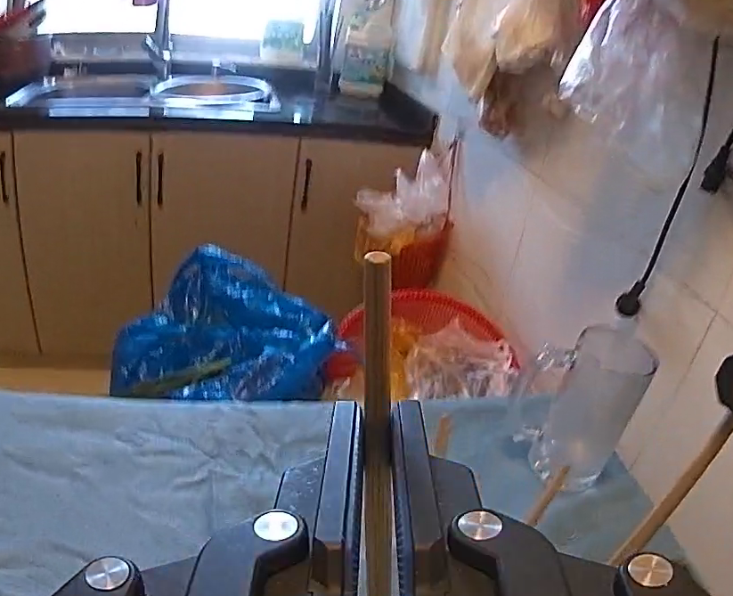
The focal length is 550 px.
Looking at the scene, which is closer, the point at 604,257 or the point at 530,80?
the point at 604,257

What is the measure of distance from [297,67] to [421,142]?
0.621 metres

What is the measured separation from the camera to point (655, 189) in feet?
1.933

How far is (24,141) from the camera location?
1.110m

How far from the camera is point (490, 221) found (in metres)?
1.091

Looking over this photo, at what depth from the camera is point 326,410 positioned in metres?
0.546

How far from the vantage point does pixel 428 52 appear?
1348 millimetres

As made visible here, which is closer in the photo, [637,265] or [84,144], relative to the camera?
[637,265]

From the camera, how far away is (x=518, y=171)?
3.207 ft

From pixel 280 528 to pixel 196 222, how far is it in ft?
4.401

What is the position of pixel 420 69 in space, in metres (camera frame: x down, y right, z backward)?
(-0.624, 0.148, -1.408)

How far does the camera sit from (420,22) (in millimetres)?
1349

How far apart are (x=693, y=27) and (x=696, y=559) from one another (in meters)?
0.624

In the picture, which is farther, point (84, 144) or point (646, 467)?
point (84, 144)

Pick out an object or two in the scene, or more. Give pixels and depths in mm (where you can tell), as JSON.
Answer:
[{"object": "bench", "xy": [71, 483], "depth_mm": 398}, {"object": "chopstick", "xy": [375, 358]}]

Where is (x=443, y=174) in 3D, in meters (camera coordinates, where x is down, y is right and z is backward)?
(-0.299, 0.187, -1.296)

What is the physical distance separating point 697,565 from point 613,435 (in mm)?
285

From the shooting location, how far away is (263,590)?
7.0cm
